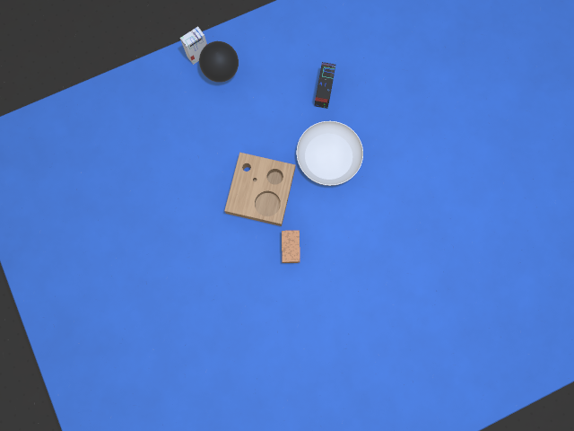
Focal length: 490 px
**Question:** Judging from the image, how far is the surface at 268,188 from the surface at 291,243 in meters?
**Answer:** 0.098

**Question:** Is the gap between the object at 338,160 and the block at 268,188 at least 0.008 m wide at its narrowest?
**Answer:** No

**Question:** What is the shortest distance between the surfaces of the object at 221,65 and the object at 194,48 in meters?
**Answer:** 0.006

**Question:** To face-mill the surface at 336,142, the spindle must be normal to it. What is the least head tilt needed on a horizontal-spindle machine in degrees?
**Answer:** 90

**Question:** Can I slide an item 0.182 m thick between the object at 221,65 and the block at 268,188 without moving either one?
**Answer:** No

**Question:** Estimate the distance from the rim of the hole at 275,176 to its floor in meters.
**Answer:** 0.020

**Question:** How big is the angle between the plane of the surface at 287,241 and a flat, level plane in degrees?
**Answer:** 0

